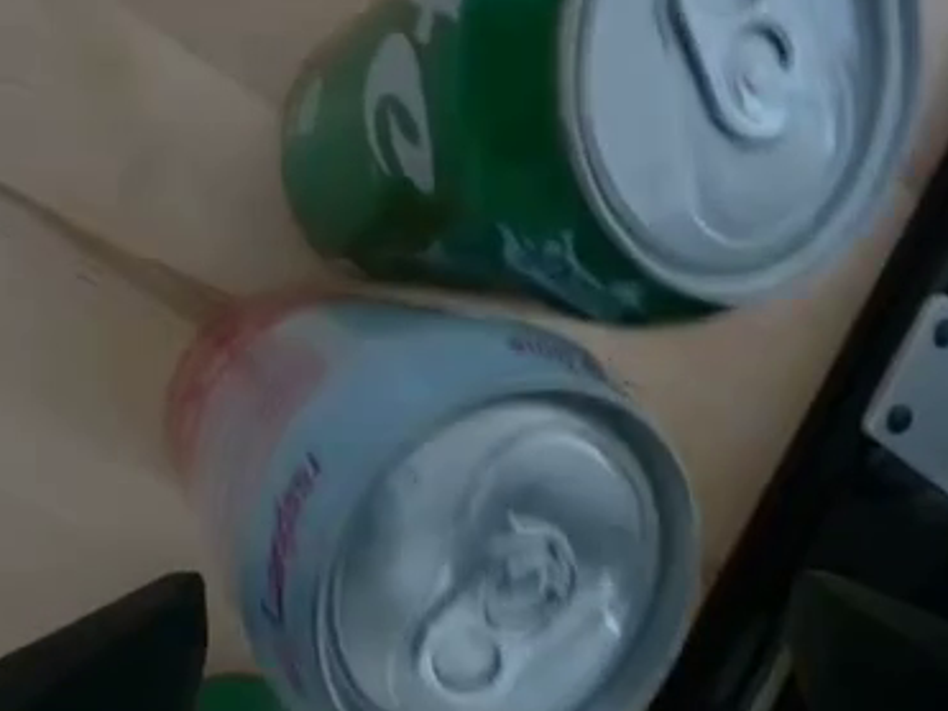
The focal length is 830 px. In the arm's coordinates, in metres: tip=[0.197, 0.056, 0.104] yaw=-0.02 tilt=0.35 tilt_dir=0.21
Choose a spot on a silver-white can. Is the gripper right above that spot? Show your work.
Silver-white can: at (456, 569)
Spot straight below the gripper: (488, 600)
Gap right in the image ≈ -0.007 m
Gap up in the image ≈ 0.008 m
Image right, in the arm's axes = (cos(yaw), sin(yaw)) = (cos(-0.02), sin(-0.02)) = (1.000, -0.020)
Image up, in the arm's axes = (-sin(yaw), cos(yaw)) = (0.020, 1.000)
Move = gap right · image right + gap up · image up = -0.007 · (1.000, -0.020) + 0.008 · (0.020, 1.000) = (-0.007, 0.008) m
Goal = tip + move = (0.197, 0.056) + (-0.007, 0.008) = (0.190, 0.064) m
Distance to move = √((-0.007)² + 0.008²) = 0.011 m
Lined up (within 0.02 m)? 0.011 < 0.02, so yes
